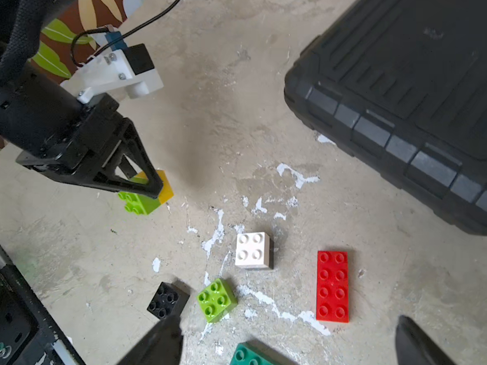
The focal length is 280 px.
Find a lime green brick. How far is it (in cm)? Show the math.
Position in the image: (216, 298)
Opposite edges: (203, 311), (229, 289)
Size in pixels = √((229 - 203)² + (311 - 289)²) = 34 px
True size ≈ 3.5 cm
Depth = focal length · true size / size in pixels = 280 · 3.5 / 34 = 28.8 cm
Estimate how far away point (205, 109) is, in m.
0.456
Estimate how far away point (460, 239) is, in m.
0.291
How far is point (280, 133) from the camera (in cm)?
40.1
